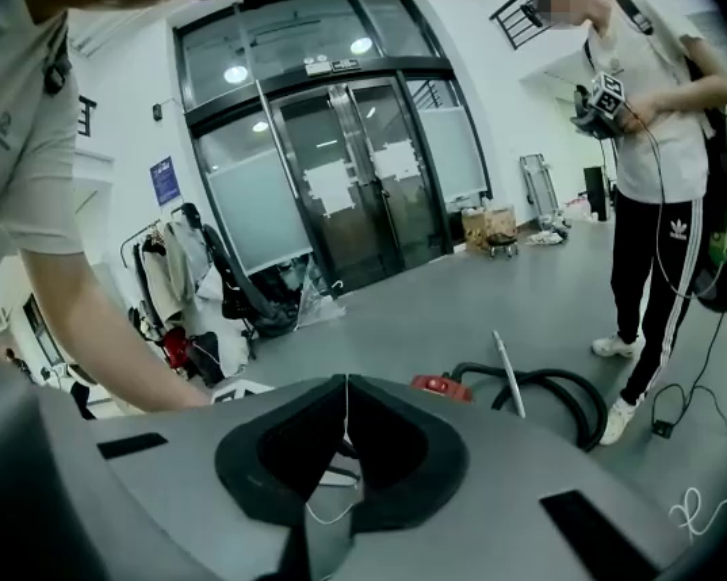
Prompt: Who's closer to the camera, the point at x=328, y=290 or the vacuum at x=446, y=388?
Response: The vacuum at x=446, y=388

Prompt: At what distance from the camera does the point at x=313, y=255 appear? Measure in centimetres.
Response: 228.3 cm

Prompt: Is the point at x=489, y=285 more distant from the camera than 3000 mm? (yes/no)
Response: No

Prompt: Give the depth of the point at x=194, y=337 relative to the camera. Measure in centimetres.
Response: 144.9 cm

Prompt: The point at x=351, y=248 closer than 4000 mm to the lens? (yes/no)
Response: Yes

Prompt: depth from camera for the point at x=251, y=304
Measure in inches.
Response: 68.7 in

